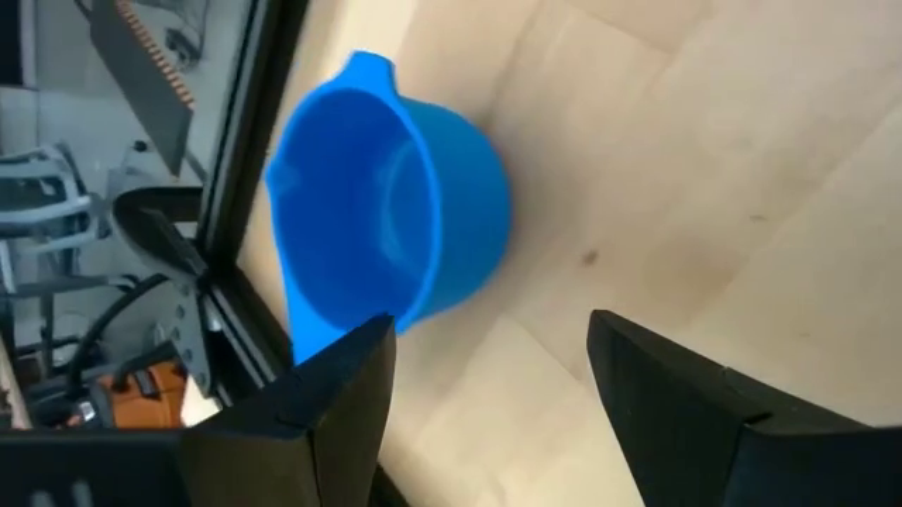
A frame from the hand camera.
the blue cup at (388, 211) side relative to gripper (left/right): Left.
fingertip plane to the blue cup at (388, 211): 79 millimeters.
